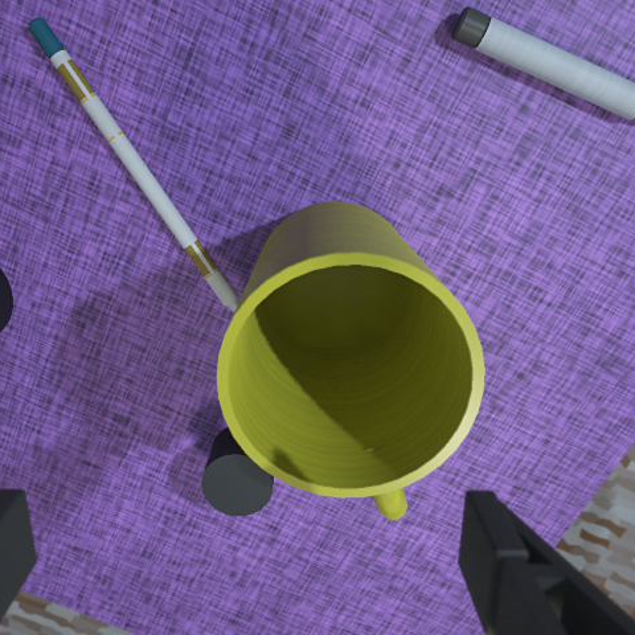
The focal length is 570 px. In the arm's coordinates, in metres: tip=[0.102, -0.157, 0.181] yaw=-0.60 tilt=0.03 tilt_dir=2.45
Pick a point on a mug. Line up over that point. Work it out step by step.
Mug: at (348, 360)
Spot straight below the gripper: (283, 306)
Offset right in the image ~ 0.029 m
Offset up in the image ~ -0.020 m
Image right, in the arm's axes = (cos(yaw), sin(yaw)) = (cos(-0.60), sin(-0.60)) = (0.825, -0.565)
Image up, in the arm's axes = (-sin(yaw), cos(yaw)) = (0.565, 0.825)
Move = offset right * image right + offset up * image up = 0.029 * (0.825, -0.565) + (-0.020) * (0.565, 0.825) = (0.013, -0.033) m
Target = tip + move = (0.102, -0.157) + (0.013, -0.033) = (0.115, -0.190) m
Length of the move = sqrt(0.013**2 + (-0.033)**2) = 0.035 m
Lined up before the move (within 0.02 m)? 0.035 >= 0.02, so no
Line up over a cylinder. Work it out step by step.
Cylinder: at (234, 479)
Spot straight below the gripper: (283, 306)
Offset right in the image ~ -0.021 m
Offset up in the image ~ -0.075 m
Image right, in the arm's axes = (cos(yaw), sin(yaw)) = (cos(-0.60), sin(-0.60)) = (0.825, -0.565)
Image up, in the arm's axes = (-sin(yaw), cos(yaw)) = (0.565, 0.825)
Move = offset right * image right + offset up * image up = -0.021 * (0.825, -0.565) + (-0.075) * (0.565, 0.825) = (-0.060, -0.050) m
Target = tip + move = (0.102, -0.157) + (-0.060, -0.050) = (0.042, -0.207) m
Length of the move = sqrt((-0.060)**2 + (-0.050)**2) = 0.078 m
Lined up before the move (within 0.02 m)? 0.078 >= 0.02, so no
